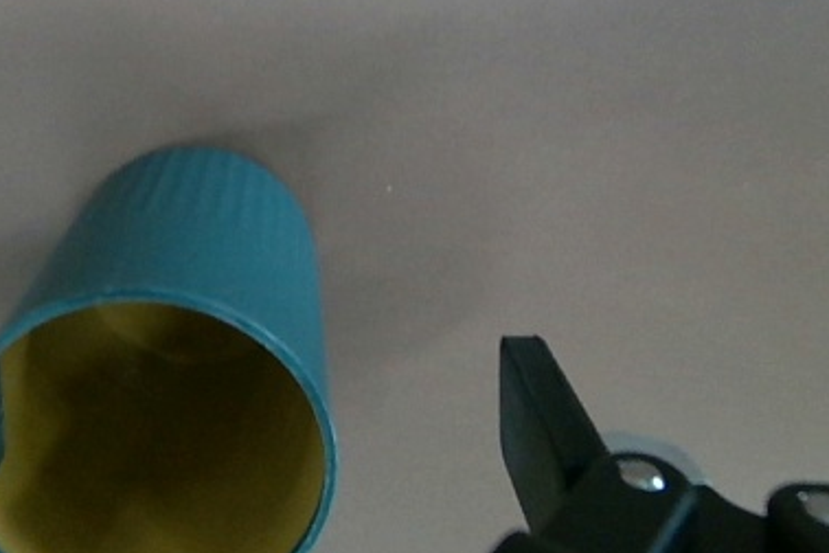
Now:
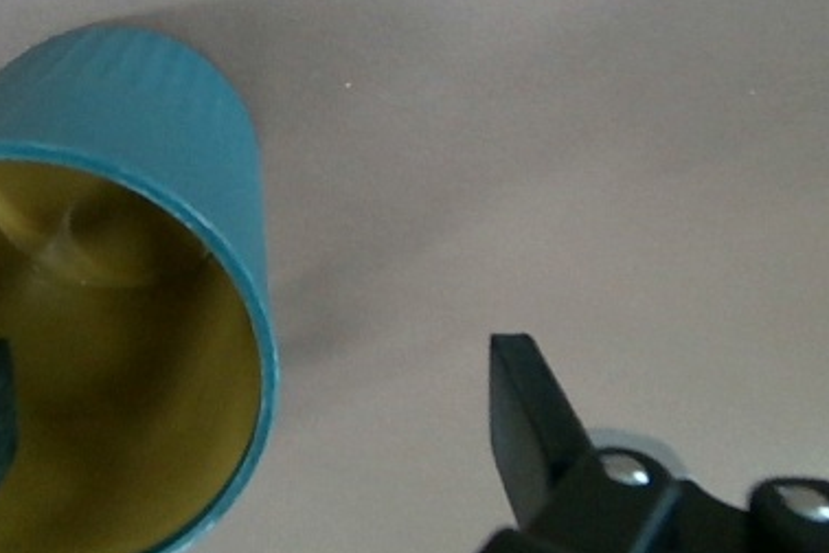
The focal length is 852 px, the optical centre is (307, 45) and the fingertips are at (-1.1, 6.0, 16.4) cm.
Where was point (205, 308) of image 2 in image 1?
[274, 385]
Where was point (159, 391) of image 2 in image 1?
[239, 460]
